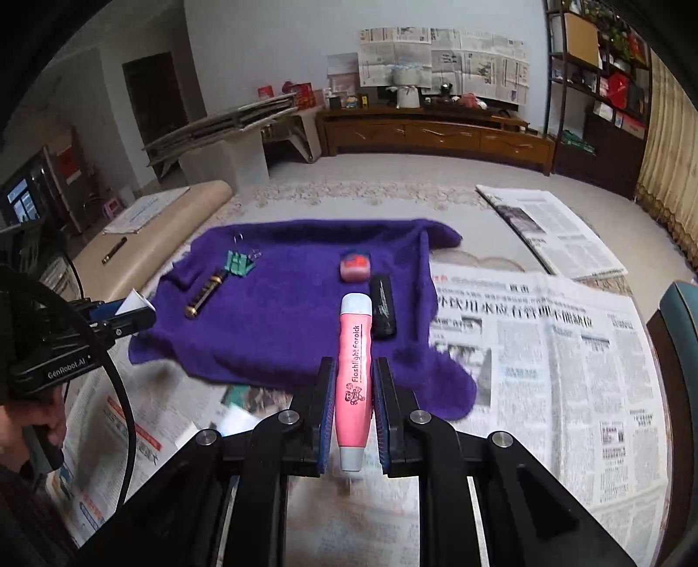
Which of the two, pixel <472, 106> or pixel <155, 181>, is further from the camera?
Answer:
I'd go with pixel <155, 181>.
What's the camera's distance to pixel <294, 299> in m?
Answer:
0.30 metres or so.
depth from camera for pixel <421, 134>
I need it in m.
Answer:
Close to 1.66 metres.
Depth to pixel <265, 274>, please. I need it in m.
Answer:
Estimated at 0.33 metres.
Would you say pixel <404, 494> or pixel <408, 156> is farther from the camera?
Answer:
That's pixel <408, 156>.
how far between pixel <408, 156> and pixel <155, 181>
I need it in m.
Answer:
Straight line: 3.27 metres.
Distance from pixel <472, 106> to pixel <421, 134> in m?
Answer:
Just about 0.46 metres.
